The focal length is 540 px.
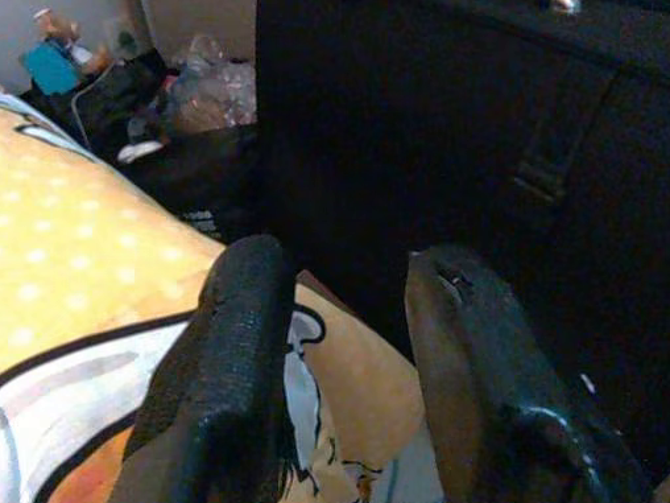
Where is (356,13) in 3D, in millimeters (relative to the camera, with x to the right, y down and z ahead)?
(25, -280, 622)

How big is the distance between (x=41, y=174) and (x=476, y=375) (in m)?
0.362

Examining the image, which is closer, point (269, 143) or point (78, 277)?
point (78, 277)

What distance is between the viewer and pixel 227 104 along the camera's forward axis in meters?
1.004

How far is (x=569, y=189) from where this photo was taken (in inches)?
19.81

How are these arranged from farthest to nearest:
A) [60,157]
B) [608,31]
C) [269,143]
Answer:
[269,143], [608,31], [60,157]

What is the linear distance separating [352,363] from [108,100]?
971 mm

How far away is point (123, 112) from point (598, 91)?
92.5cm

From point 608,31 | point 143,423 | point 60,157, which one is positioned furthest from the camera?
point 608,31

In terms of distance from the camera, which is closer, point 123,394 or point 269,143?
point 123,394

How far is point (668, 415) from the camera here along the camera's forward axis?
0.564 m

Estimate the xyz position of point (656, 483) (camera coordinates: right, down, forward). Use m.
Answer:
(0.377, 0.272, 0.662)

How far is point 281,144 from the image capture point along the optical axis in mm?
881

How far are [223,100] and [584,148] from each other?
0.713m

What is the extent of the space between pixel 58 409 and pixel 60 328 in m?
0.041

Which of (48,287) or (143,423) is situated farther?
(48,287)

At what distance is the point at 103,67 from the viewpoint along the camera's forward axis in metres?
1.230

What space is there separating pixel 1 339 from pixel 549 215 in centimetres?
46.8

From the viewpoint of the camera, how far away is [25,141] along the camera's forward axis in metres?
0.392

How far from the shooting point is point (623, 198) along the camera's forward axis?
1.551 ft

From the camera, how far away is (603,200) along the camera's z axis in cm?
48.5

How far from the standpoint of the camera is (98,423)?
9.50 inches

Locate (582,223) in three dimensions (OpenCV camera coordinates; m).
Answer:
(0.230, -0.026, 0.511)
